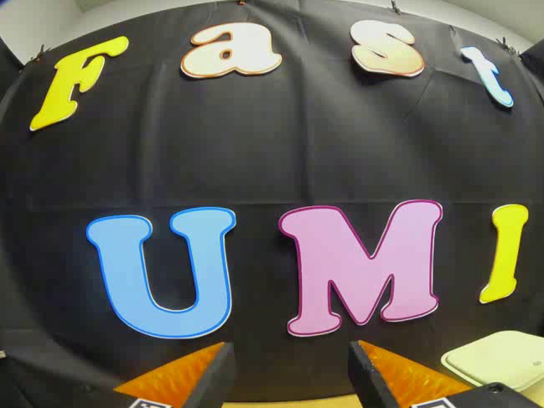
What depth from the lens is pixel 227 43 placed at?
1.818 ft

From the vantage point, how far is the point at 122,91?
52.8cm

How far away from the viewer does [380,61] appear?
535 mm

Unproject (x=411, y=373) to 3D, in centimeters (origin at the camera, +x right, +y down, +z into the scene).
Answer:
(6.0, 8.2, 8.2)

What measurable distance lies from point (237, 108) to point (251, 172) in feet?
0.526

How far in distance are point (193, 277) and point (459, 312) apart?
1.895 feet

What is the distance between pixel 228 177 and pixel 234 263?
0.178 m

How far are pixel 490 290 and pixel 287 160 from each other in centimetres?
58.5

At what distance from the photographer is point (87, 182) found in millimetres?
484

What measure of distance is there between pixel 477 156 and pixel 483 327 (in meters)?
0.479

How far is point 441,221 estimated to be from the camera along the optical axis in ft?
1.534

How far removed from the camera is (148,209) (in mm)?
472

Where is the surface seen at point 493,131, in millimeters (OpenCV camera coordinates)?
(571, -235, 502)

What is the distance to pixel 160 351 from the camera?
46.1cm

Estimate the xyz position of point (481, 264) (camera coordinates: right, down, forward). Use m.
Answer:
(0.472, 0.146, 0.457)

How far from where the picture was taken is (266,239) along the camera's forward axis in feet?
1.545

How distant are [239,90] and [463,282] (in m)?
0.677

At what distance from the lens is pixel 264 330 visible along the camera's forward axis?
46.6cm
